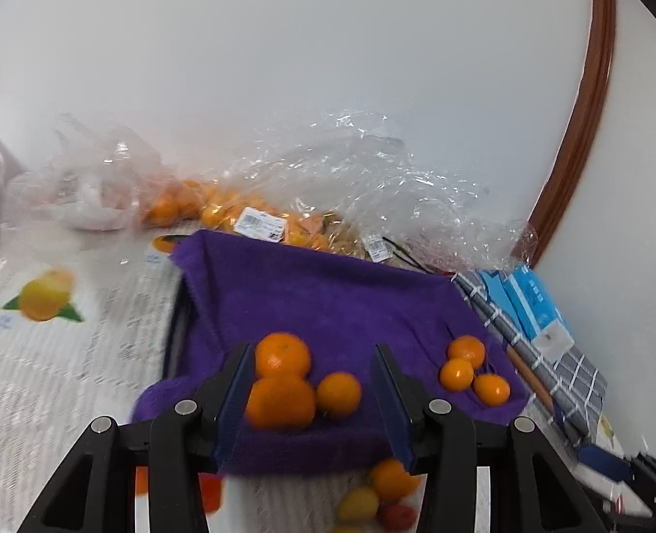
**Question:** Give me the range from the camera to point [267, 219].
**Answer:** about 36 cm

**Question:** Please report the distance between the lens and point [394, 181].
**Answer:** about 45 cm

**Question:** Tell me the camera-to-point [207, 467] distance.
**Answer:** about 6 cm

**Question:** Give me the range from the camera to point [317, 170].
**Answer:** about 41 cm

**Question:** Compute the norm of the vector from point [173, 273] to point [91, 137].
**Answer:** about 15 cm

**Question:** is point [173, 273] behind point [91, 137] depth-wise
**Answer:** yep

